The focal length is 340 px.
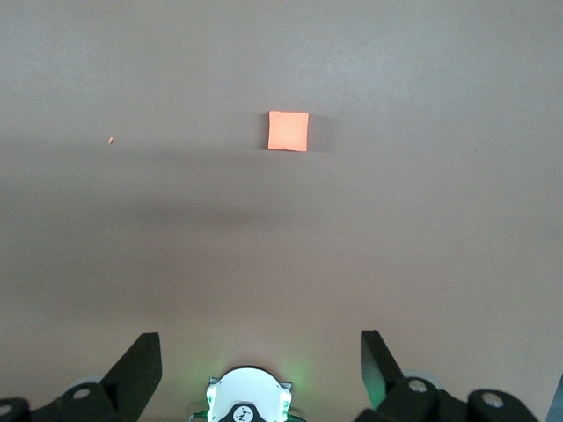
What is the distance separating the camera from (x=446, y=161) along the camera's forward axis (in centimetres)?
60.3

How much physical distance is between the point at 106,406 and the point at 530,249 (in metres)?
0.763

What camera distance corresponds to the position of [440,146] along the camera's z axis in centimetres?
59.5

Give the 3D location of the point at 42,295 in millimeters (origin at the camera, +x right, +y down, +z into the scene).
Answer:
(-508, 176, 710)

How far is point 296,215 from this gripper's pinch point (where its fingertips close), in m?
0.482

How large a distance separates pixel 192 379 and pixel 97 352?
22.0 centimetres

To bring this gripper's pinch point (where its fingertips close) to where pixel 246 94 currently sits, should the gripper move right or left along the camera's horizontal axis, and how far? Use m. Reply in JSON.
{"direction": "left", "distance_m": 0.052}

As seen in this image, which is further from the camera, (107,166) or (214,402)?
(214,402)

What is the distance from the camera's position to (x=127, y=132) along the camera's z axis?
602 mm

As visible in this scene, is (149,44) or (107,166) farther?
(107,166)

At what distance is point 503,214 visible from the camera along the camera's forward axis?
2.064 ft

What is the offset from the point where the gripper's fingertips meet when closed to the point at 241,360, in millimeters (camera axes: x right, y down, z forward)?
(-83, 269, 585)

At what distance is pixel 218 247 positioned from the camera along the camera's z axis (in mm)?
666

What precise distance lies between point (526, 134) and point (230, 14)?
540 mm

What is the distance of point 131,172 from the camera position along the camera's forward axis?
0.625 meters

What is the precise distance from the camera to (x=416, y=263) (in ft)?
2.182

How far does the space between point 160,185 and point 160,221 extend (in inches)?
2.74

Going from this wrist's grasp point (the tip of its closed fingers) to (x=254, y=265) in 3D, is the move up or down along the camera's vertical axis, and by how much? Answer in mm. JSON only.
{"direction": "down", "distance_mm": 45}

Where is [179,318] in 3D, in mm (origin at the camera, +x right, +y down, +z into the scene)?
(-222, 226, 719)

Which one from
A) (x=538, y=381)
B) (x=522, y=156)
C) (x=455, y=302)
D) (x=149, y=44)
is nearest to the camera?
(x=149, y=44)

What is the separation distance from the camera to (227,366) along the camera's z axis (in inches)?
29.70

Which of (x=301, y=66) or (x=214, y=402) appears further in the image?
(x=214, y=402)

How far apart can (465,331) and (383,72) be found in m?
0.551

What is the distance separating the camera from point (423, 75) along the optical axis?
56.1 cm

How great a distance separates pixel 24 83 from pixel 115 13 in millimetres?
205

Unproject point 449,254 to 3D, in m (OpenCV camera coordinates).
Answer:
(0.321, 0.082, 0.657)

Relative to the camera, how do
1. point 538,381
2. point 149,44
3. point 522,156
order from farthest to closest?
point 538,381 > point 522,156 > point 149,44
